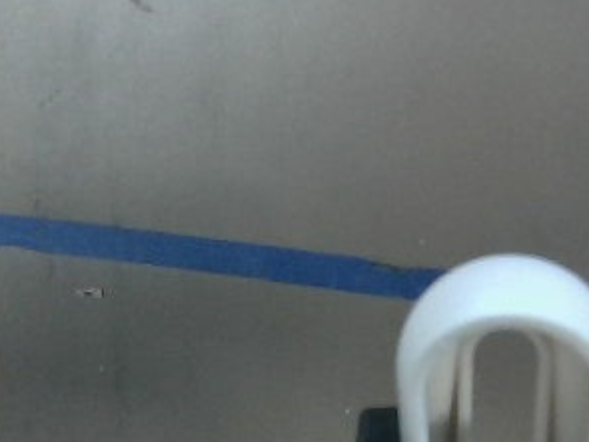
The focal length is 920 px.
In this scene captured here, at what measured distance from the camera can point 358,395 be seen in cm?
25.2

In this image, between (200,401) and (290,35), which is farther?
(200,401)

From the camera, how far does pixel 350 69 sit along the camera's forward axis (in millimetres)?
236

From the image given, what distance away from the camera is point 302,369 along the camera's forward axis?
10.03 inches

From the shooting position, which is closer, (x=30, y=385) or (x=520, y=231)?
(x=520, y=231)

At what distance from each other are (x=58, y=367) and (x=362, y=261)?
9.5 centimetres

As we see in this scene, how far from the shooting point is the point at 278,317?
0.833 ft

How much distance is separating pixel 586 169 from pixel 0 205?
0.160 meters

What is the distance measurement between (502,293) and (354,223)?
0.122 m

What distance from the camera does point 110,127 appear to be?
257 millimetres

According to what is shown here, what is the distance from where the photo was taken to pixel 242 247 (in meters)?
0.253

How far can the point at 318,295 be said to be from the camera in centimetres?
25.0

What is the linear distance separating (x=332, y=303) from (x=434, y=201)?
40 mm

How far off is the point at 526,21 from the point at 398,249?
66 mm

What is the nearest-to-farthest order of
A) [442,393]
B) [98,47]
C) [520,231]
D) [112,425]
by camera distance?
[442,393]
[520,231]
[98,47]
[112,425]

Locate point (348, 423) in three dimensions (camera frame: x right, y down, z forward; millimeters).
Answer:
(15, 56, 254)

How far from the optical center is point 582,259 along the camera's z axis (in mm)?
228

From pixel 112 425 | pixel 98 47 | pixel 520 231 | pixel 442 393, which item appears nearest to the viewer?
pixel 442 393

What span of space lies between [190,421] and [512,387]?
0.300 feet

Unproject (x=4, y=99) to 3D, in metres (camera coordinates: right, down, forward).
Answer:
(-0.077, -0.033, 0.263)

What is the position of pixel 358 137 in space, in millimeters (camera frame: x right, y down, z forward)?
(16, -22, 239)

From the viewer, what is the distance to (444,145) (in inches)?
9.17

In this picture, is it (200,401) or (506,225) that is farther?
(200,401)
